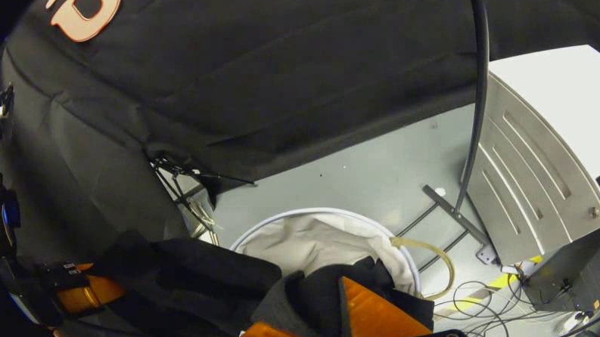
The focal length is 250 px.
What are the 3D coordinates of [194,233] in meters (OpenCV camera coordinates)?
(-0.582, 0.397, 1.173)

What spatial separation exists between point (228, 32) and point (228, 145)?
23.52 inches

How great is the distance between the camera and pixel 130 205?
83.2 centimetres

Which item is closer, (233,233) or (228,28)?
(228,28)

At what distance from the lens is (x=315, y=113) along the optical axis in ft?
3.24

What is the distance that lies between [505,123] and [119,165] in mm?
1284

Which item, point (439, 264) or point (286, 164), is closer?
point (439, 264)

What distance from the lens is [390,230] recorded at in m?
0.85

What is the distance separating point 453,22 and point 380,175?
0.83 m

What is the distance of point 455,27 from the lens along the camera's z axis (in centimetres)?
64.9

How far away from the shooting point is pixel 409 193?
897 mm

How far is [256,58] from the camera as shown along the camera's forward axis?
2.440 ft

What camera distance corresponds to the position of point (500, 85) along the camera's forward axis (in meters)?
0.32

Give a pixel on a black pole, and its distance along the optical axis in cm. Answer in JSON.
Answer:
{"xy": [481, 59], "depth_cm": 23.6}

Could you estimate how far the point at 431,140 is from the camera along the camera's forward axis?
980mm

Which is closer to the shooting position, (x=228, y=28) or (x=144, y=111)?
(x=228, y=28)

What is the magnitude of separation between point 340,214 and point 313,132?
2.269 feet

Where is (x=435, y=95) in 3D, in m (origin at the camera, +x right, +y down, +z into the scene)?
(0.627, -0.395, 0.952)
